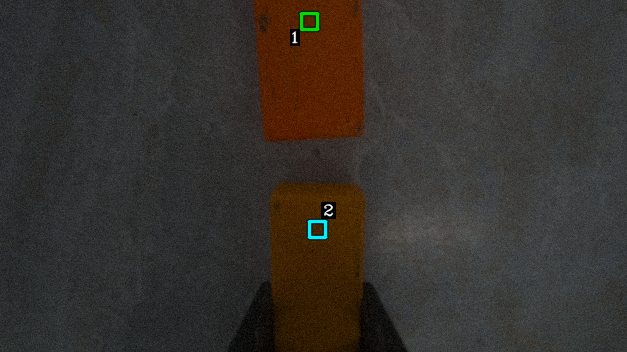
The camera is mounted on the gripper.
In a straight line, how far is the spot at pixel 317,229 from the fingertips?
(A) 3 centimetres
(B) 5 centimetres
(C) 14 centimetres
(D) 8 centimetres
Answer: (A)
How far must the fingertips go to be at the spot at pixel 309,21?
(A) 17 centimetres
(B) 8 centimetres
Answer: (B)
